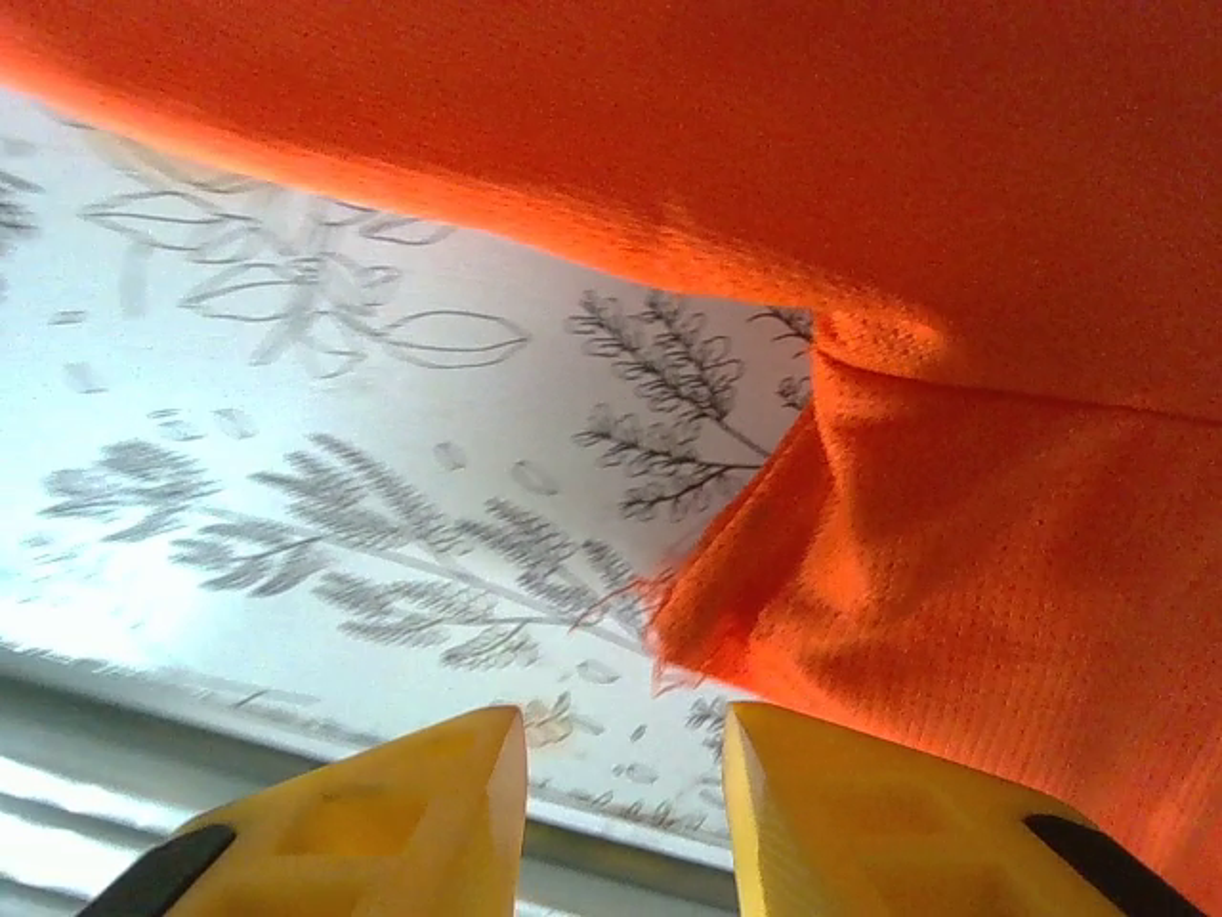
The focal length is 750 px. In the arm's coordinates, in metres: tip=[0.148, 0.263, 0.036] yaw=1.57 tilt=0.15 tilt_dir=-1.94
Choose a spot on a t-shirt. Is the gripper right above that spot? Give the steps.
T-shirt: at (917, 574)
Spot straight below the gripper: (644, 635)
Offset right in the image ≈ 0.037 m
Offset up in the image ≈ 0.016 m
Image right, in the arm's axes = (cos(yaw), sin(yaw)) = (cos(1.57), sin(1.57)) = (0.001, 1.000)
Image up, in the arm's axes = (-sin(yaw), cos(yaw)) = (-1.000, 0.001)
Move = offset right * image right + offset up * image up = 0.037 * (0.001, 1.000) + 0.016 * (-1.000, 0.001) = (-0.016, 0.037) m
New position = tip + move = (0.148, 0.263) + (-0.016, 0.037) = (0.132, 0.300) m
Distance to move = sqrt((-0.016)^2 + 0.037^2) = 0.040 m
Lined up (within 0.02 m)? 0.040 >= 0.02, so no
